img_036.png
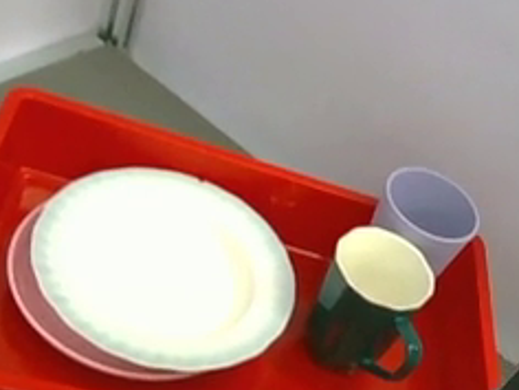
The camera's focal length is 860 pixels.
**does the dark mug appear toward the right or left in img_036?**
right

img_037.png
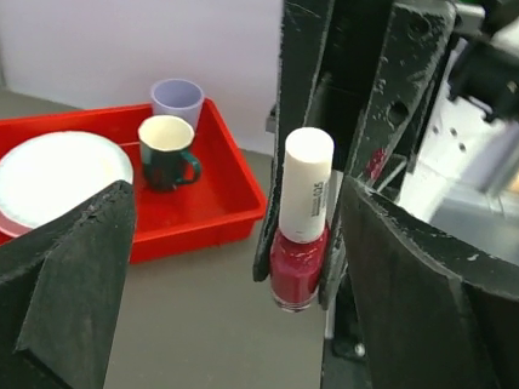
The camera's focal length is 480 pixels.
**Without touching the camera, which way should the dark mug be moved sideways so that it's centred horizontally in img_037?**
right

